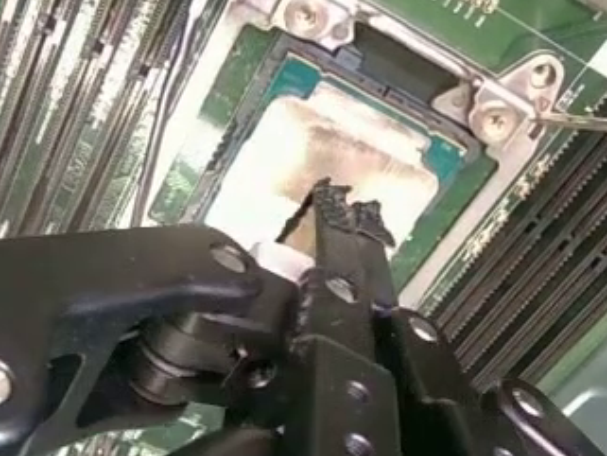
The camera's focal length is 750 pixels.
I want the one farther from the camera, pixel (316, 362) or pixel (135, 35).

pixel (135, 35)

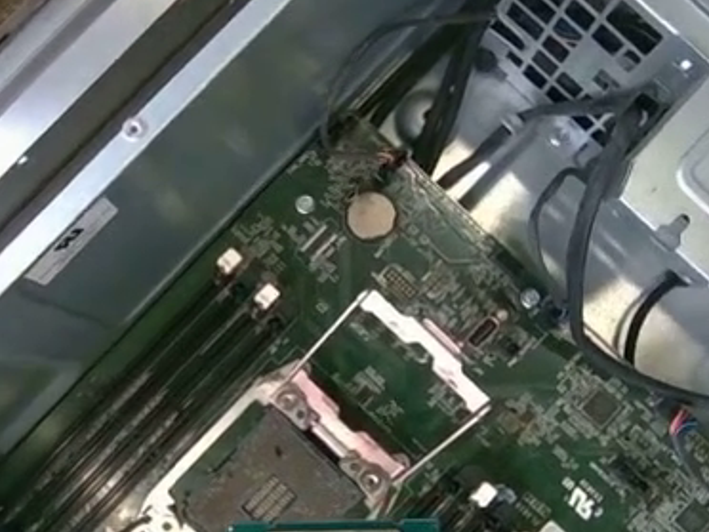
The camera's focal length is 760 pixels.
I want the one farther from the camera, pixel (231, 98) or pixel (319, 111).

pixel (319, 111)

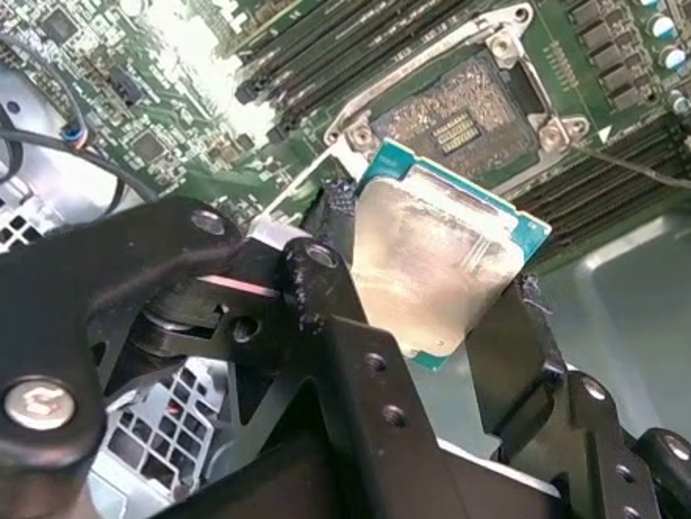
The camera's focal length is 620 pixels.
I want the one farther from the camera, the socket at (455, 118) or the chip at (427, 250).

socket

